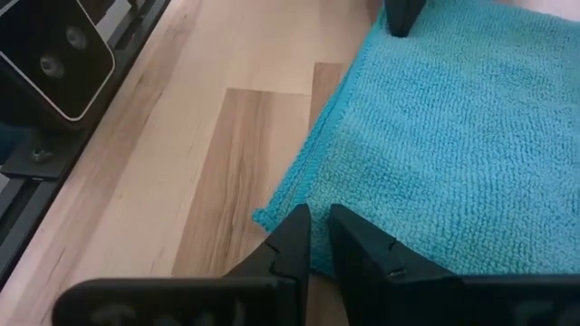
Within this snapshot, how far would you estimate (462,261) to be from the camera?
10.4 centimetres

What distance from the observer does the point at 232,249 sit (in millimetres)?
103

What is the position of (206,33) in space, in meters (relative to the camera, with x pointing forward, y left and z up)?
(0.161, 0.047, 0.072)

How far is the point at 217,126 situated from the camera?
0.426ft

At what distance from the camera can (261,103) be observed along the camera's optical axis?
137mm

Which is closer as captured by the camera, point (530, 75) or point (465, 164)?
point (465, 164)

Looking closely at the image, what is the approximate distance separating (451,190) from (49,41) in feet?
0.527

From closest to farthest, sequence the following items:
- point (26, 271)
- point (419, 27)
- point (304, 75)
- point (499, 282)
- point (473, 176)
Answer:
point (499, 282) < point (26, 271) < point (473, 176) < point (304, 75) < point (419, 27)

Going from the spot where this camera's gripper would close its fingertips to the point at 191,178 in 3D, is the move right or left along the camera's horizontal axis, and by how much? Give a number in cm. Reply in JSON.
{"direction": "left", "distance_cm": 5.0}

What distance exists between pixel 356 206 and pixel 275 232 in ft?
0.145

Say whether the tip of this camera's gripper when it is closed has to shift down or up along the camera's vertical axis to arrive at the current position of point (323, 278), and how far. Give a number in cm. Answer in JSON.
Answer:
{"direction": "down", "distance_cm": 2.0}

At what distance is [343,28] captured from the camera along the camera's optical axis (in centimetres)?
17.0

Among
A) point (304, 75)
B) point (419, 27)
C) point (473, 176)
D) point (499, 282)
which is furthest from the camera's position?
point (419, 27)

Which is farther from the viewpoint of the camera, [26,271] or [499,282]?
[26,271]

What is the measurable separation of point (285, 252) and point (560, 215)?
0.374 ft

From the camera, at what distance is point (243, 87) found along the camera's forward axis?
0.142 metres

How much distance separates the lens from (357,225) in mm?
85

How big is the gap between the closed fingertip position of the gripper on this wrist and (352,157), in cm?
3.0

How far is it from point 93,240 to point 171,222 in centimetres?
2.7

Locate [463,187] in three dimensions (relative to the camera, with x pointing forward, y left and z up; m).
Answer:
(0.118, -0.069, -0.010)

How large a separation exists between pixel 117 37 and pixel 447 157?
173 millimetres

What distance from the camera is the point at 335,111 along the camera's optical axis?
136 millimetres

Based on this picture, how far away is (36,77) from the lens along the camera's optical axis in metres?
0.100

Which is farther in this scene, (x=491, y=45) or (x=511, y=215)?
(x=491, y=45)

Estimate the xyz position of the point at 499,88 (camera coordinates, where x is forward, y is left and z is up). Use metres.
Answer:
(0.146, -0.104, 0.038)

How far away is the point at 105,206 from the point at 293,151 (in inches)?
2.94

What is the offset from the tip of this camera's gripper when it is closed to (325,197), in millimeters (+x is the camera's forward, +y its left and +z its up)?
(5, -3, 5)
